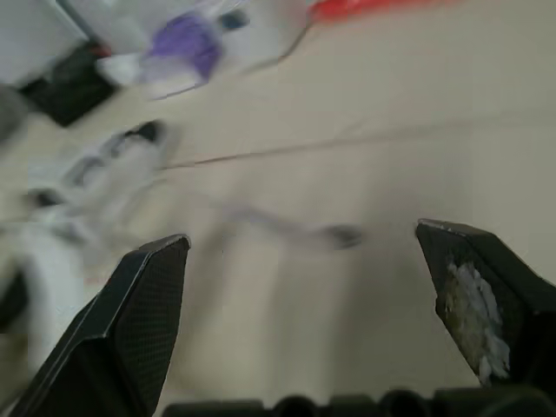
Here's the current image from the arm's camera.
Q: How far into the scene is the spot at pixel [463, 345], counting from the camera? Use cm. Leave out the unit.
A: 7.6
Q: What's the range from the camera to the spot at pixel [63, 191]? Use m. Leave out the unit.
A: 0.339
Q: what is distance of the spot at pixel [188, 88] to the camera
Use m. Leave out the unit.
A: 0.458
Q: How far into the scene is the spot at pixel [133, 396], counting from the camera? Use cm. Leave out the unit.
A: 6.3
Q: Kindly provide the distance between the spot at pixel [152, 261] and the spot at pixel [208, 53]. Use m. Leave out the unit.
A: 0.463
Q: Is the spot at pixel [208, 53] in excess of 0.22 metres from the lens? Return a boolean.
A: True
